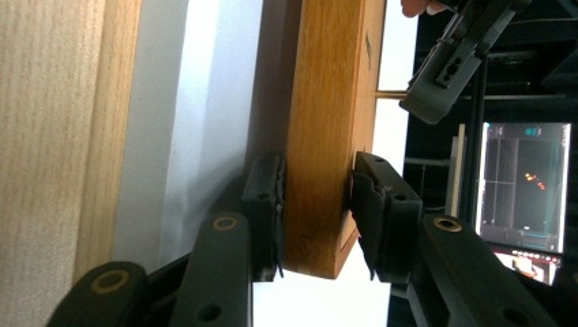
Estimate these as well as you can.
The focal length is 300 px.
- the box near (327, 136) distance from lens: 9.3cm
- camera-to-pixel (398, 188) distance: 7.8cm
- the lit monitor near (521, 184) camera distance: 174.2cm
- relative depth pixel (499, 164) wrt pixel (111, 191): 170.4cm
- farther object (pixel (161, 38) | pixel (550, 175)): pixel (550, 175)
- lens-to-pixel (14, 229) distance: 6.9cm
- lens-to-pixel (427, 71) distance: 16.7cm
